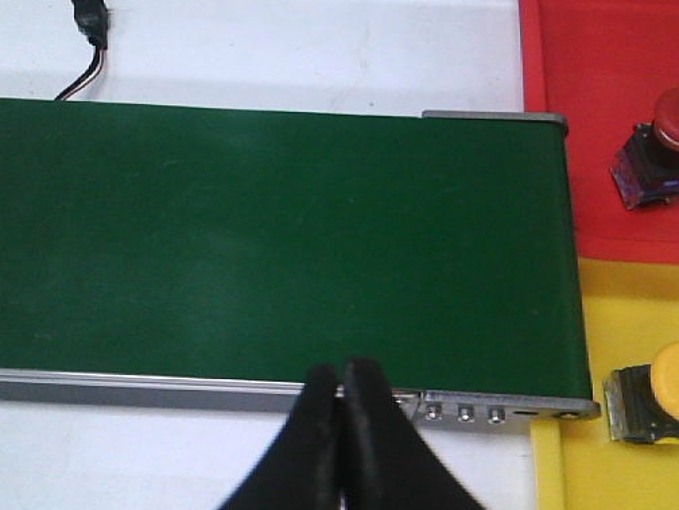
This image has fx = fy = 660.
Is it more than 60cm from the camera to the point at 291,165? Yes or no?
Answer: No.
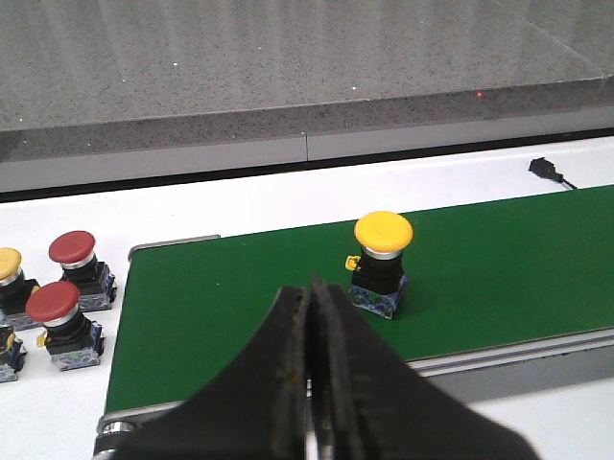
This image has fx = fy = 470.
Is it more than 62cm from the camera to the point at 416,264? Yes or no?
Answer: No.
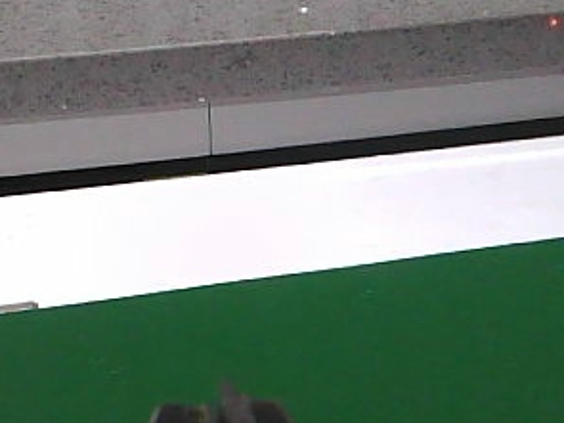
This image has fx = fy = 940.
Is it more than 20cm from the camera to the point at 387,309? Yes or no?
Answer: Yes.
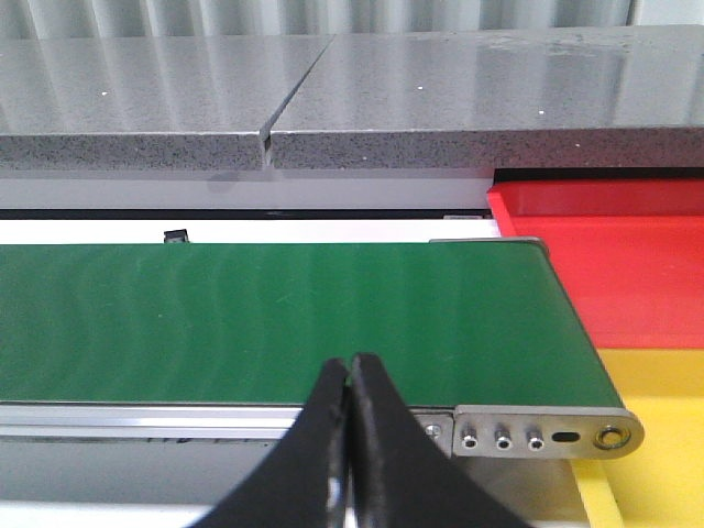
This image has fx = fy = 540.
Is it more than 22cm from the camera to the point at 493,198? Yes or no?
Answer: Yes.
